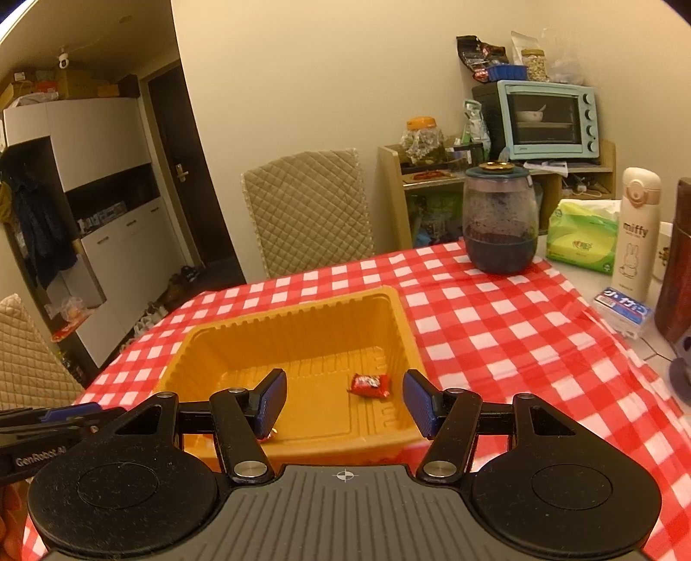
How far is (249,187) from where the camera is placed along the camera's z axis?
1066mm

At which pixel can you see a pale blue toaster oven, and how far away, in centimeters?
[549,119], 87.3 centimeters

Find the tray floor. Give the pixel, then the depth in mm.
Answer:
[302,345], 387 mm

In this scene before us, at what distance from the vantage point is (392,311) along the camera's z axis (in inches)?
13.38

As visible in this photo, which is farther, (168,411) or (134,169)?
(134,169)

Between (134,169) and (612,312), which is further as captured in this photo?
(134,169)

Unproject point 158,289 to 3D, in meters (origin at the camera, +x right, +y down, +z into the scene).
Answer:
(-1.626, -0.075, 2.476)

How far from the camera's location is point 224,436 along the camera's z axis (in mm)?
68

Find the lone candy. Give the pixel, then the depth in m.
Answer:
(370, 385), 0.310 m

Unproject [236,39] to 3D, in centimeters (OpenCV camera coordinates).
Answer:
(-45.5, -109.0, 97.3)

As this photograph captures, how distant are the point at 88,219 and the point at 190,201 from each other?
3.749 feet

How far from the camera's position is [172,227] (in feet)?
9.148

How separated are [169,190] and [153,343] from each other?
279.5 cm

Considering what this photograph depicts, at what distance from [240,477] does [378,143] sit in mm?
1334

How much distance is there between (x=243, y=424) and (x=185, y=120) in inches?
129.77

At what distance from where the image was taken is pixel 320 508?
0.047 metres

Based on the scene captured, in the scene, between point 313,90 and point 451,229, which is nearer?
point 313,90

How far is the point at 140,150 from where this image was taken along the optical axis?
2.298m

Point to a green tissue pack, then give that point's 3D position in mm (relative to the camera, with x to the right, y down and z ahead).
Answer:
(581, 235), at (387, -103, 417)

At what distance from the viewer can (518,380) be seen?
0.284 m

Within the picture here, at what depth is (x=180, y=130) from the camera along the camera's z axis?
2501mm
